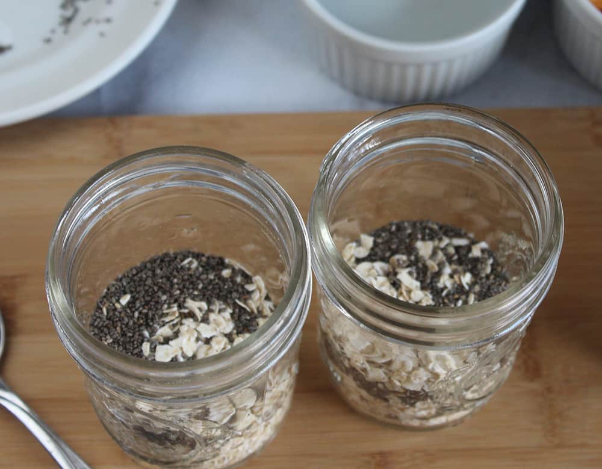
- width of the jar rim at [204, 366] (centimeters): 8
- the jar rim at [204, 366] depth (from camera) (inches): 15
